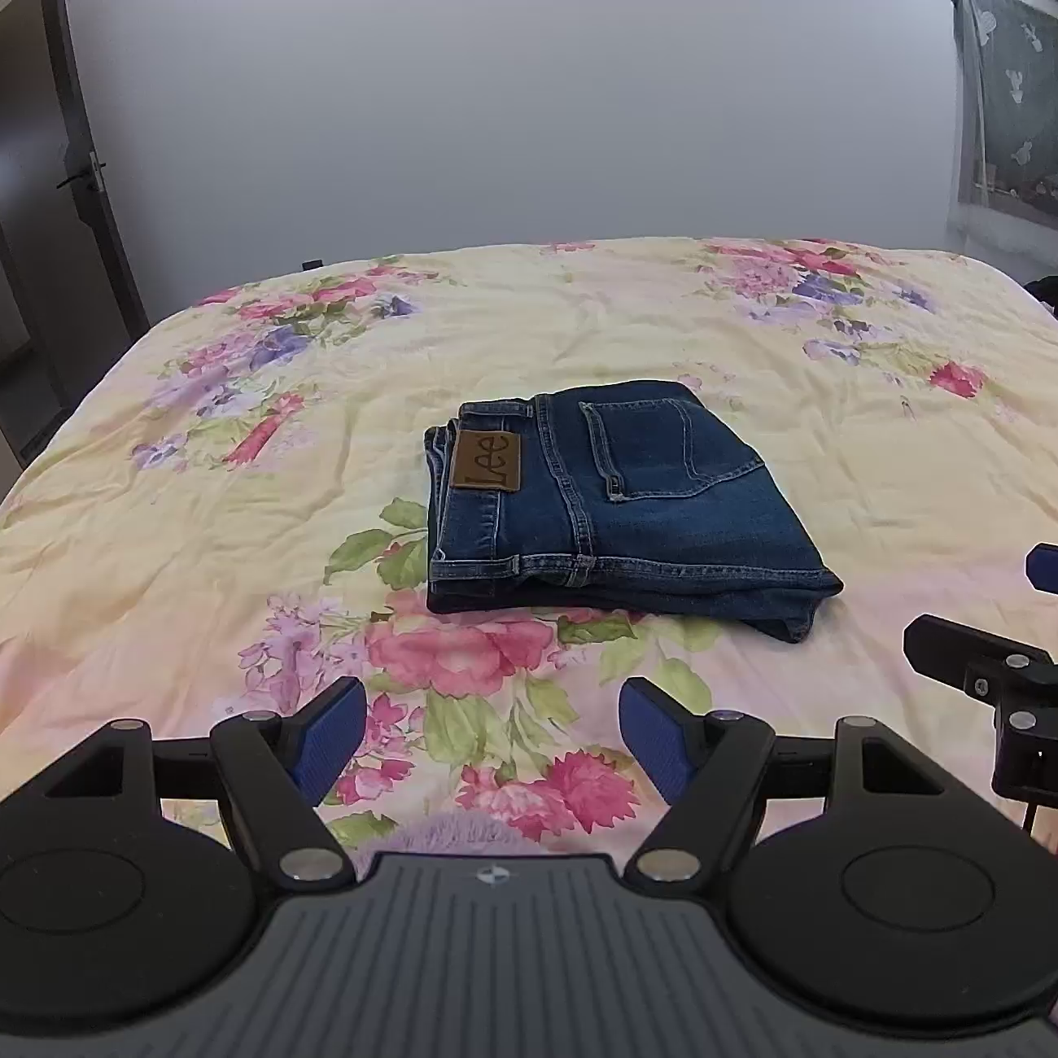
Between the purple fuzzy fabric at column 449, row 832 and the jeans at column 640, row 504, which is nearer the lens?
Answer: Looks like the purple fuzzy fabric.
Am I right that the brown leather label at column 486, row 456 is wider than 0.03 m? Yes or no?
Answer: Yes
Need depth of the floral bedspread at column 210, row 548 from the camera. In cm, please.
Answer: The camera is 46.1 cm from the floral bedspread at column 210, row 548.
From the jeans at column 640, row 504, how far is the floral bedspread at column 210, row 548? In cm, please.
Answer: About 33.6 cm apart.
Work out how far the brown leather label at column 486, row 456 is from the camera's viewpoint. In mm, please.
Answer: That's 471 mm.
